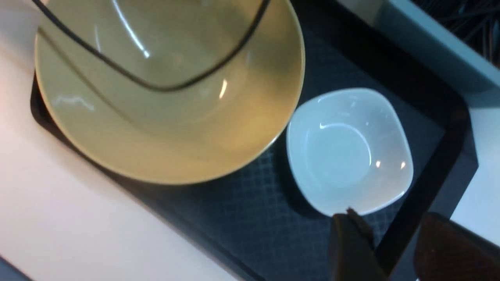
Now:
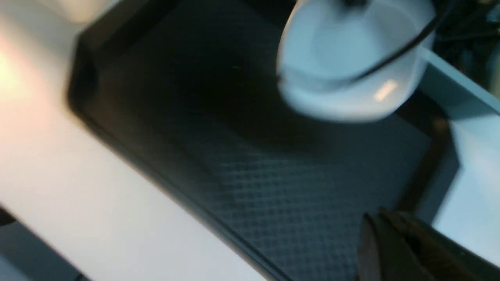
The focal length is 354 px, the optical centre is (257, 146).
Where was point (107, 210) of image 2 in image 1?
[81, 229]
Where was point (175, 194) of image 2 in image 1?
[155, 208]
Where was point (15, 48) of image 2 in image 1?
out of view
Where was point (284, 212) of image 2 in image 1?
[277, 222]
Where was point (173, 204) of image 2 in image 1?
[154, 219]
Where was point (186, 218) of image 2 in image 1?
[169, 234]
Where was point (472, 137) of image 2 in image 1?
[491, 124]
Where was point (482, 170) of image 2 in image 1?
out of view
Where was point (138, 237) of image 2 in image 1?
[117, 257]
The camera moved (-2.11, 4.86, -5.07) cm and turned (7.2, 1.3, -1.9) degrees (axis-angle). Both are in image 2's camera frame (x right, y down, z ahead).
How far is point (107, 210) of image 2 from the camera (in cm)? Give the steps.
Same point in image 1: (81, 229)
Lens distortion: small
With the camera's turn undone = (81, 229) rotated by (-7.2, -1.3, 1.9) degrees = (60, 273)
Parallax in y = 273 - 210 = 63 px
Pixels from centre = 273 - 146 = 127 px
Depth = (focal length * move down - pixels from centre * move ahead) / parallax = (354 * 4.86 - 127 * (-5.07)) / 63 = (1720.44 - (-643.89)) / 63 = 2364.33 / 63 = 37.5 cm
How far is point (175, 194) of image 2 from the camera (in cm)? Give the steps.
Same point in image 1: (155, 208)
Lens distortion: small
With the camera's turn undone = (155, 208) rotated by (-7.2, -1.3, 1.9) degrees = (140, 252)
Parallax in y = 252 - 194 = 58 px
Pixels from centre = 252 - 146 = 106 px
Depth = (focal length * move down - pixels from centre * move ahead) / parallax = (354 * 4.86 - 106 * (-5.07)) / 58 = (1720.44 - (-537.42)) / 58 = 2257.86 / 58 = 38.9 cm
